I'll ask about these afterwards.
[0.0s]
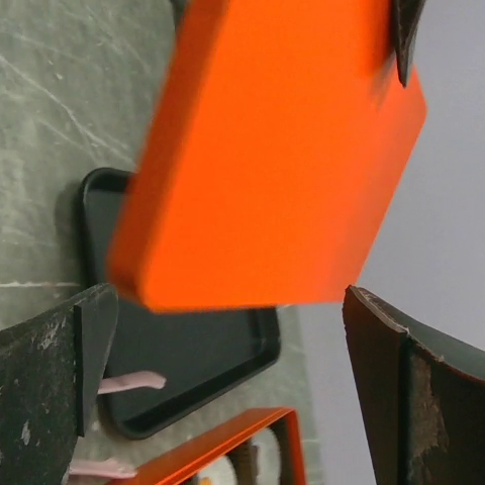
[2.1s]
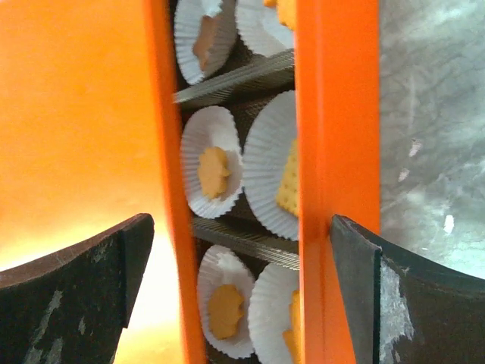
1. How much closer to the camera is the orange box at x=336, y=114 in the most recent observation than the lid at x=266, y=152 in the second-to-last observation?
1.7 inches
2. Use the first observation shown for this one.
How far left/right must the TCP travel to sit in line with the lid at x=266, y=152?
right by 0.5 inches
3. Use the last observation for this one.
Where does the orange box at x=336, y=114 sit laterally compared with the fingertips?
right by 1.8 inches
